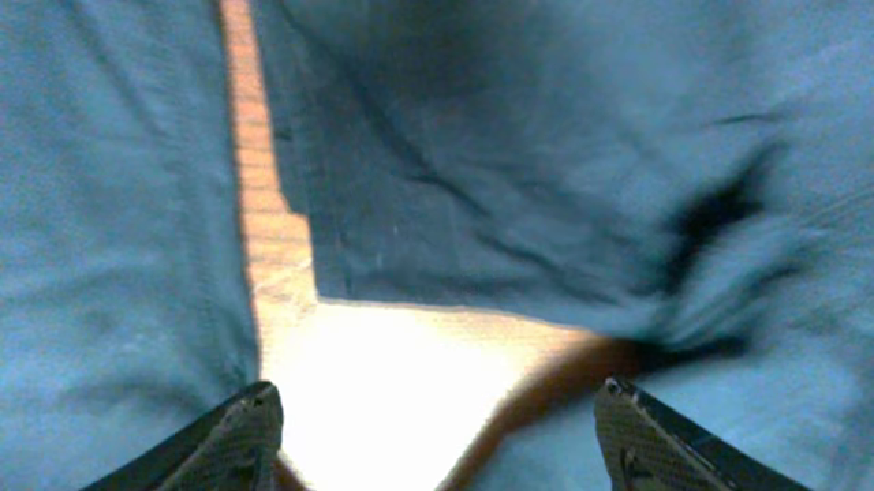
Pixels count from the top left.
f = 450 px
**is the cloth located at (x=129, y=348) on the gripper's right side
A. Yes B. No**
B.

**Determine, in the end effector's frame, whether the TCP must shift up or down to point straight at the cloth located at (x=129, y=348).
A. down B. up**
A.

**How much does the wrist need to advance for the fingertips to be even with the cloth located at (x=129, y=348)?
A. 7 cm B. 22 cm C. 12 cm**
A.

